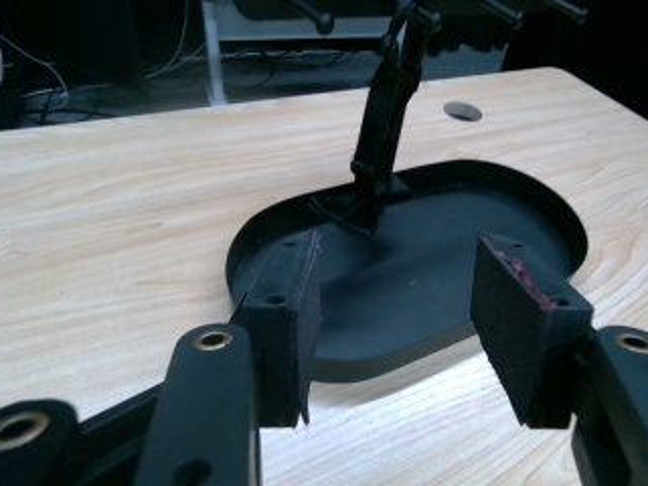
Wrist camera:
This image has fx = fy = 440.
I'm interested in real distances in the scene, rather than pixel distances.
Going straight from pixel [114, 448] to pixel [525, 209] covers 16.3 in.
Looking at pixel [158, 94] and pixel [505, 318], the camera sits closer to pixel [505, 318].
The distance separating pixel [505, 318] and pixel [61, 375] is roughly 10.9 in.
